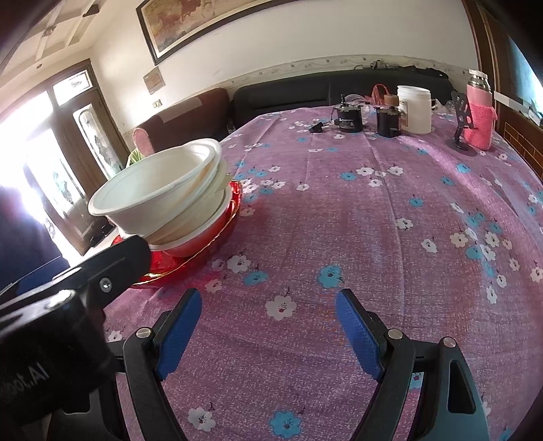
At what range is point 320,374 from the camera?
0.122 metres

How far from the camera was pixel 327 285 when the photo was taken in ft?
0.573

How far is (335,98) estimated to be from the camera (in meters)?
1.168

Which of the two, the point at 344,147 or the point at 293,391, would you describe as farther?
the point at 344,147

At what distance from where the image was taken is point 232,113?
1.582m

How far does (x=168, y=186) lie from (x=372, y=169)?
28.0 cm

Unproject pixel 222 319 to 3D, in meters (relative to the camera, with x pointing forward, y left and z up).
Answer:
(0.175, 0.041, -0.077)

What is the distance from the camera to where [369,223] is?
0.693ft

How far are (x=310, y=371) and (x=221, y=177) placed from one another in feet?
0.602

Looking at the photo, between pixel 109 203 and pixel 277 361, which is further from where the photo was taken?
pixel 109 203

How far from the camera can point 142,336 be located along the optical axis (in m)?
0.066

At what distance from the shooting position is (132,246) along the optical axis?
7.7 cm

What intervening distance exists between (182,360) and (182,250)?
11.0cm

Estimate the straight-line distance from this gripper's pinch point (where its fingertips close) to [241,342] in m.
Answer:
0.063

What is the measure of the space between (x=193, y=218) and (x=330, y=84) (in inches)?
59.05

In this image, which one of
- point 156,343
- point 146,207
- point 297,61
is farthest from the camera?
point 297,61

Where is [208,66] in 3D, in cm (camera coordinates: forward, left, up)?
(149.0, 58.1, 163.7)

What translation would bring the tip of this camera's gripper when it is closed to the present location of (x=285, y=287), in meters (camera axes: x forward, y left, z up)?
(0.053, -0.015, -0.011)

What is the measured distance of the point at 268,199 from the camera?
0.290 meters

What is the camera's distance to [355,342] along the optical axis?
0.081 meters

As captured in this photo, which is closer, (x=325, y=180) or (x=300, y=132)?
(x=325, y=180)

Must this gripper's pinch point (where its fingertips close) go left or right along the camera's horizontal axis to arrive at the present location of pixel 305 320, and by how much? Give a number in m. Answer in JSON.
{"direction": "right", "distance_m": 0.029}

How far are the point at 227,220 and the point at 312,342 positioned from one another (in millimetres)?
139

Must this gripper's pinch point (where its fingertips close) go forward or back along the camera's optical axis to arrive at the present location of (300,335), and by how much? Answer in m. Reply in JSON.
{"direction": "forward", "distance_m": 0.020}

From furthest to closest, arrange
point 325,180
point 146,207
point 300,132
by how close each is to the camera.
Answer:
point 300,132
point 325,180
point 146,207

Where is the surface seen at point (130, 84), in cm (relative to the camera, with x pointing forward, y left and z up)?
(177.3, 184.6, 199.6)

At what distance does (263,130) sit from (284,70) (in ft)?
4.449
